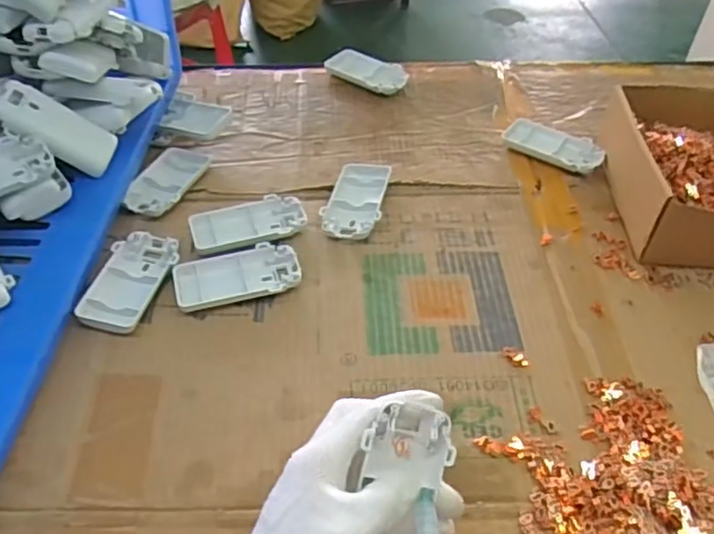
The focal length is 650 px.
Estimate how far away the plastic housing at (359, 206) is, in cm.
57.7
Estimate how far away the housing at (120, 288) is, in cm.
50.3
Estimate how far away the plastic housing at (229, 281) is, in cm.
50.9
